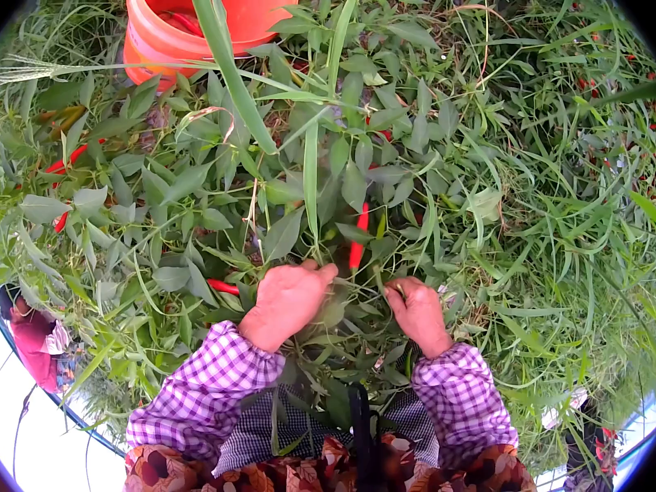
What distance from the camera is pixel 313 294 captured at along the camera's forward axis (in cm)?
29.3

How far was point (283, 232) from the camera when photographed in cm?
29.6

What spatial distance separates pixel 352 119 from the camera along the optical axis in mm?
268

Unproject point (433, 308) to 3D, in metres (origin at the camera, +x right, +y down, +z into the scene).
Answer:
(0.147, 0.086, 0.320)

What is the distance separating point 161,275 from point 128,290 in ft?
0.178

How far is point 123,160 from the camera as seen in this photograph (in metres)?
0.236

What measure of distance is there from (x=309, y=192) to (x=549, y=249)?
0.514 meters

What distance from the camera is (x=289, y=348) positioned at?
334 millimetres

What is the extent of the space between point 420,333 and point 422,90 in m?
0.363

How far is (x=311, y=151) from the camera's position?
0.158 meters

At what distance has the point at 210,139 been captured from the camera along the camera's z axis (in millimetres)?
230

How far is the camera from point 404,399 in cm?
40.6

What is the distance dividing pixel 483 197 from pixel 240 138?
0.460m

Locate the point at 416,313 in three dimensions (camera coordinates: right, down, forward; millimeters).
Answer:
(122, 93, 321)

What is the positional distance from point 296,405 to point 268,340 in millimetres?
185

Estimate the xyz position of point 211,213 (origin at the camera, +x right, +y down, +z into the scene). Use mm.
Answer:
(-143, -40, 284)

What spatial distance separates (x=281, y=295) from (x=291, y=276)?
0.025 m

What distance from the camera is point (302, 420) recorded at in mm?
338
